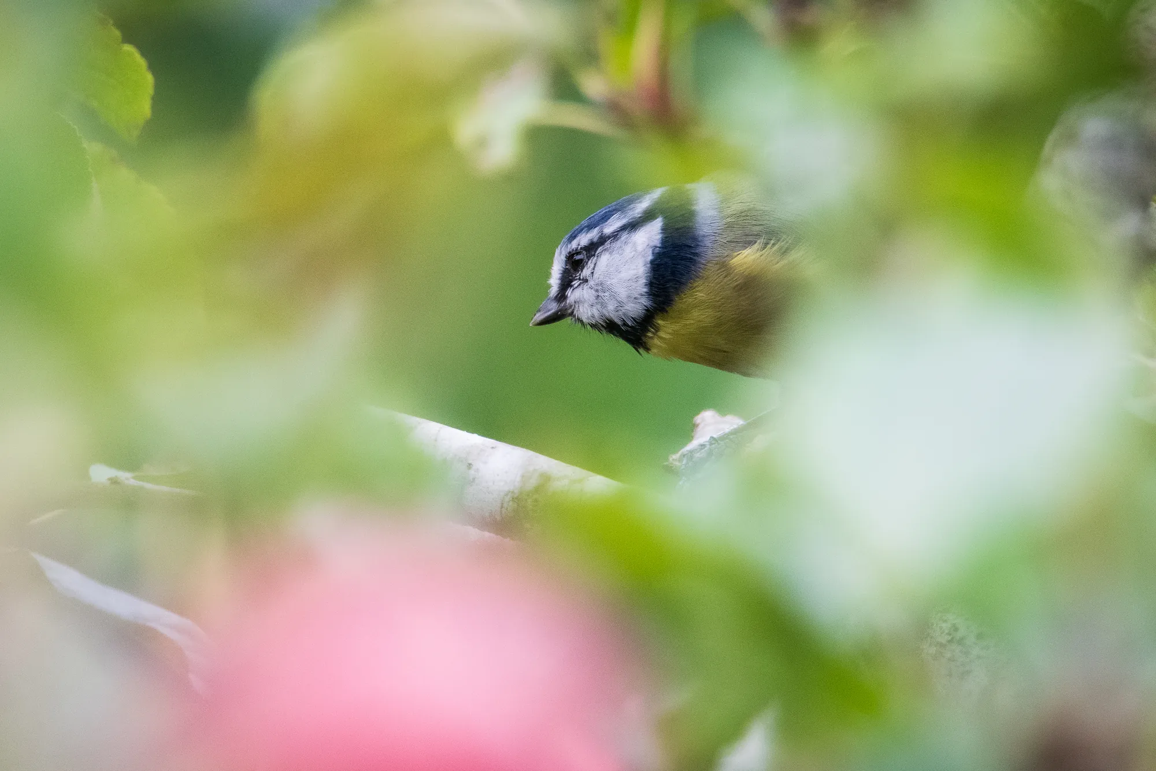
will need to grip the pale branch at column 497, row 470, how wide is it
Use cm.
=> 1.4 centimetres
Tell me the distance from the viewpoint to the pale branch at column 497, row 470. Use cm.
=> 21.6 centimetres
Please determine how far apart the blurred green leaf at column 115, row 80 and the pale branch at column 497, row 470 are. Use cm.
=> 9.0 centimetres
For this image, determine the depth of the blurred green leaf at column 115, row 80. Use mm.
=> 208 millimetres
